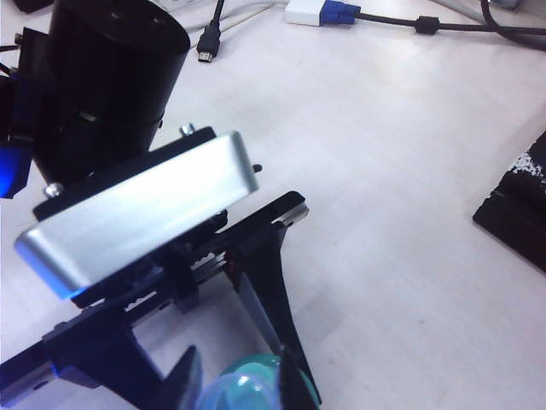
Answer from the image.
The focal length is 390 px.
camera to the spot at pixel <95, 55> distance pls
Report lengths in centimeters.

16

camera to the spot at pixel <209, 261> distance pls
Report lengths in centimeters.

21

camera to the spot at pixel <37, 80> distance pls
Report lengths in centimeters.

17

